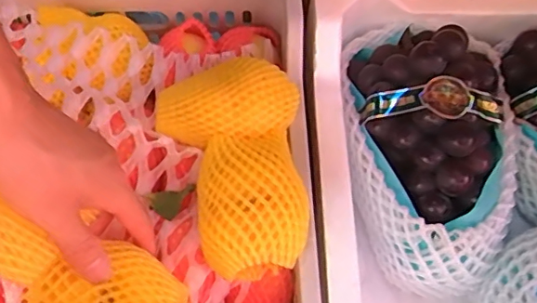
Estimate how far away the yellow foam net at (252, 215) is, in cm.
40.5
